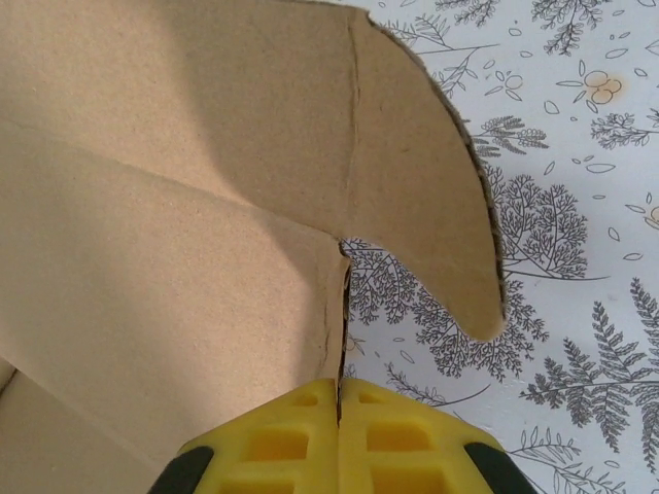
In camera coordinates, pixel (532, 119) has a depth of 20.3 cm.
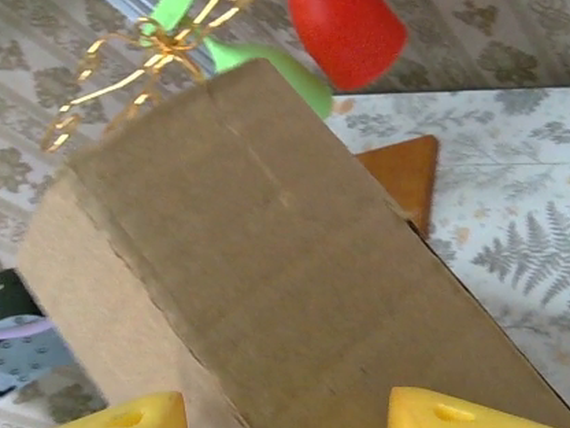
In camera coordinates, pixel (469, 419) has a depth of 7.7 cm.
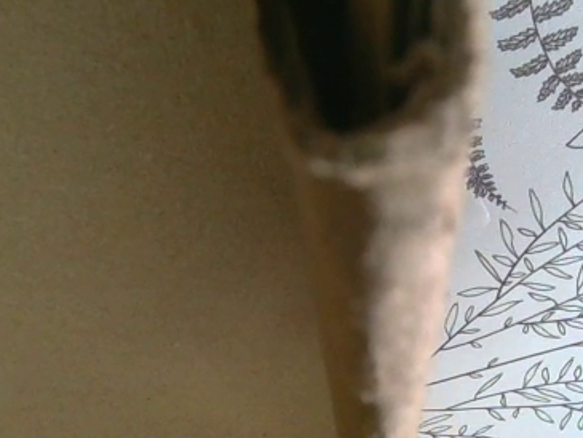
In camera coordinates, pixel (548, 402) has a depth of 14.0 cm.
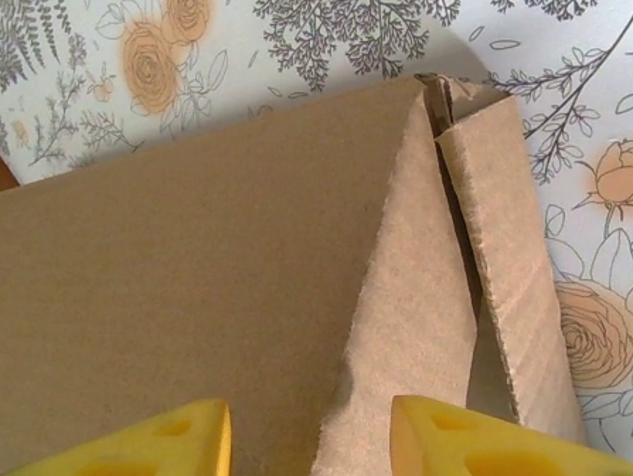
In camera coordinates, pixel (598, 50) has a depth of 15.3 cm.
